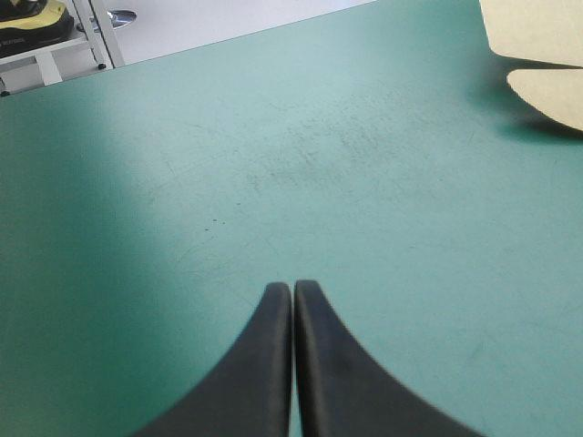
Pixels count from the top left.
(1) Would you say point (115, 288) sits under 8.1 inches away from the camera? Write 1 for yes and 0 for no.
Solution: 0
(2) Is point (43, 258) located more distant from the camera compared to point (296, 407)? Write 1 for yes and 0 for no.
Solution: 1
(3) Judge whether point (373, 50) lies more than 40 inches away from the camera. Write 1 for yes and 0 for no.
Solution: 0
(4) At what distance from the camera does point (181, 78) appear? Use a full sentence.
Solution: The range from the camera to point (181, 78) is 27 inches.
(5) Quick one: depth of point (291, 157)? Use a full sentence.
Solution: The distance between the camera and point (291, 157) comes out to 19 inches.
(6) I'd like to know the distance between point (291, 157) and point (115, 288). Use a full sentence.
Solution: In the real scene, point (291, 157) and point (115, 288) are separated by 9 inches, point to point.
